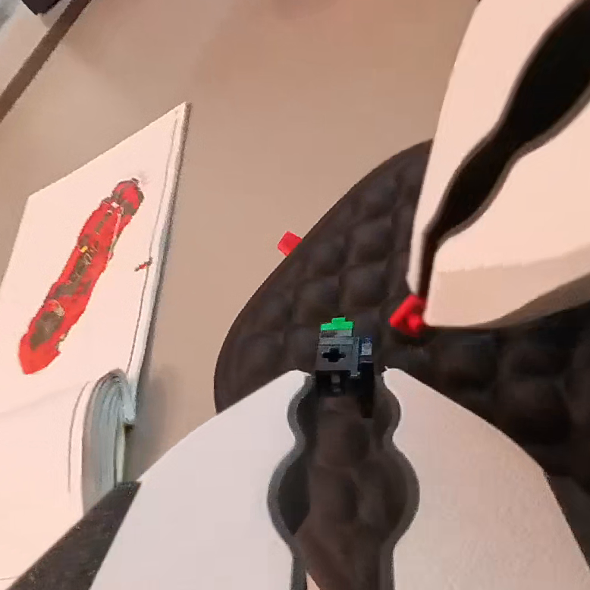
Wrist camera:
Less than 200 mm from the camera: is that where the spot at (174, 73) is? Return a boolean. False
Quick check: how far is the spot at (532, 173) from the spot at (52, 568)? 95 mm
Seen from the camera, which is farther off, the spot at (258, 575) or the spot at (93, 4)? The spot at (93, 4)
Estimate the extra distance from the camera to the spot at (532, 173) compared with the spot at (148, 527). 22 mm
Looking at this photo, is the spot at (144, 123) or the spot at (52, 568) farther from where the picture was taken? The spot at (144, 123)
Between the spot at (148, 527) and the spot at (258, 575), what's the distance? 19 mm
